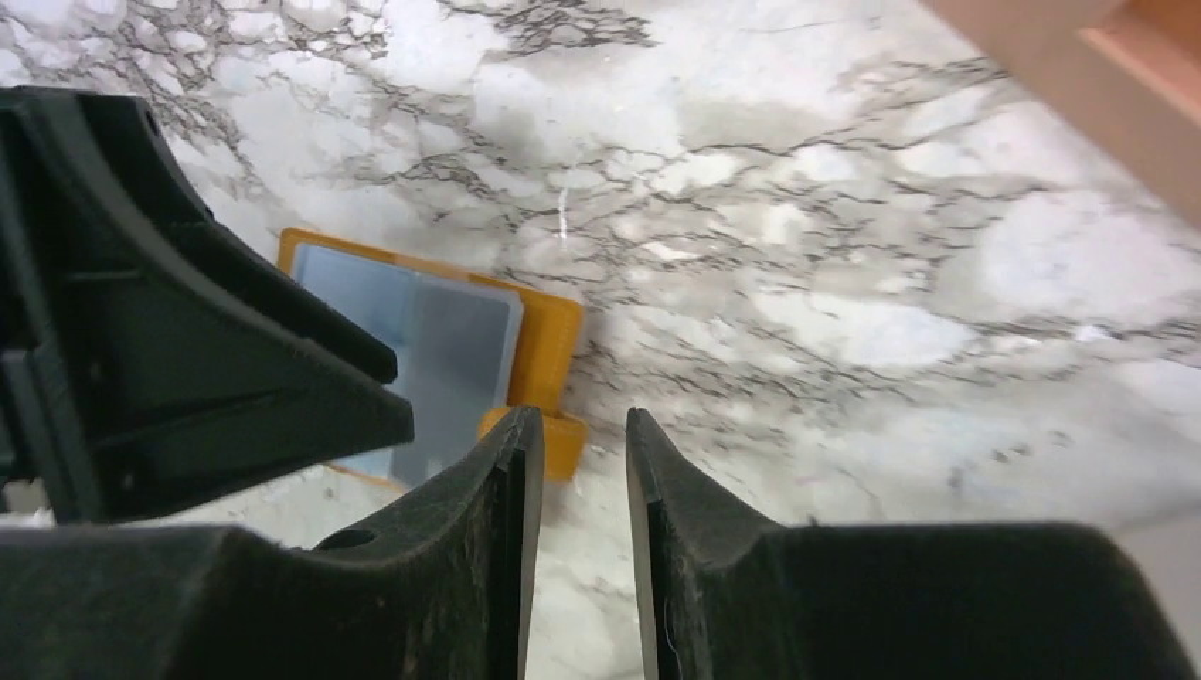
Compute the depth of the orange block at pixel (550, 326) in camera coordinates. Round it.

9 inches

